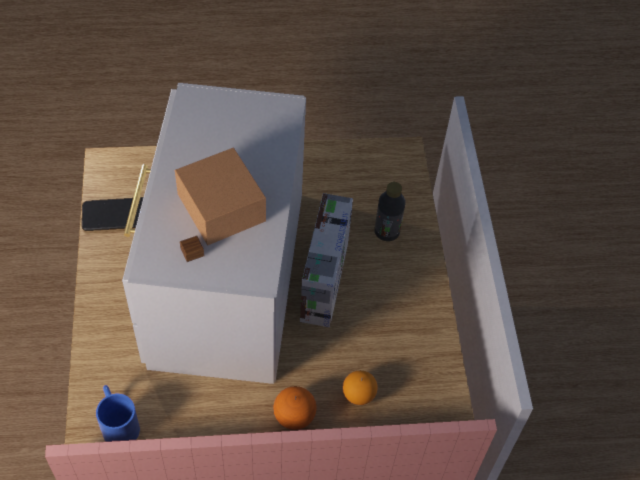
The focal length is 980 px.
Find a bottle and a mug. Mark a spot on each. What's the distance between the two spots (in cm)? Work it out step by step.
Bottle: at (390, 213), depth ≈ 194.8 cm
Mug: at (117, 417), depth ≈ 177.7 cm
Difference across the image ≈ 63.0 cm
Depth difference = 194.8 - 177.7 = 17.1 cm
Straight-line distance = sqrt(difference across the image^2 + depth difference^2) = sqrt(63.0^2 + 17.1^2) = 65.3 cm
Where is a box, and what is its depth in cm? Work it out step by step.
Position in the image: (220, 196)
Opposite edges: (206, 158), (237, 232)
Size in pixels = sqrt((237 - 206)^2 + (232 - 158)^2) = 80 px
Physical size ≈ 13.7 cm
Depth = focal length * physical size / size in pixels = 980 * 13.7 / 80 = 167.8 cm
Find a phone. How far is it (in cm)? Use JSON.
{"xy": [108, 214], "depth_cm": 202.7}
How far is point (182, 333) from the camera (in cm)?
170.8
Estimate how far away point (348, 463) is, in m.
1.759
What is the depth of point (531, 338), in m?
2.780
